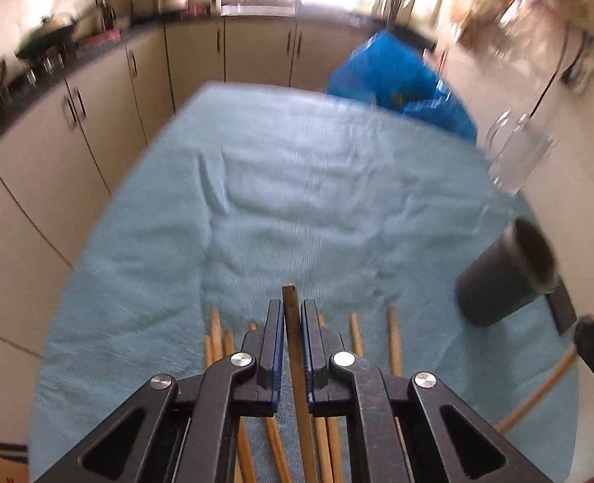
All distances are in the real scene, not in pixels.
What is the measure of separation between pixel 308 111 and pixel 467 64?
863 millimetres

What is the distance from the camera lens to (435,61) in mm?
935

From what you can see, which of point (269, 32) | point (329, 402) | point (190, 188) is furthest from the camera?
point (269, 32)

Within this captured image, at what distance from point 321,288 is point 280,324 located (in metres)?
0.132

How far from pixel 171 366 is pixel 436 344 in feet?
0.770

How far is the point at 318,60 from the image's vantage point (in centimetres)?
111.7

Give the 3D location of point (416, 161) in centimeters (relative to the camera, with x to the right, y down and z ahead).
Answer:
(19.2, -12.8, 37.4)

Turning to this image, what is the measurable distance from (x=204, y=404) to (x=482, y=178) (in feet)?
1.720

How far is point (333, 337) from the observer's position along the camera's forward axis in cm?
9.2

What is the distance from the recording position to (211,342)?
189 mm

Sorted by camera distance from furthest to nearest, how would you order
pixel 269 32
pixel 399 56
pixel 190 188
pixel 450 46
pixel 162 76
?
pixel 162 76 → pixel 269 32 → pixel 450 46 → pixel 399 56 → pixel 190 188

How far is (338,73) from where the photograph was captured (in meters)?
0.560

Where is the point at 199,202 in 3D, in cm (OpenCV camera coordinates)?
(-10.6, -4.2, 26.8)

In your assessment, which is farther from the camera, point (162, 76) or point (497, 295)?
point (162, 76)

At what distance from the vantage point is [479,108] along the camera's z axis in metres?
0.676

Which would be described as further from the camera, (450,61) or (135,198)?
(450,61)

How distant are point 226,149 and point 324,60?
115.8cm

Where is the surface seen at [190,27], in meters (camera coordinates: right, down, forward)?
(-0.559, -1.131, 0.951)

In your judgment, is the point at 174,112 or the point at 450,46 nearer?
the point at 450,46

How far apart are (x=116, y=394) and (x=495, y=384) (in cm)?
36.1

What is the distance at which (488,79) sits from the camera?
0.593 m

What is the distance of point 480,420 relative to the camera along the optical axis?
0.044 metres

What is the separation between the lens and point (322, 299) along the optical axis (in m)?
0.226
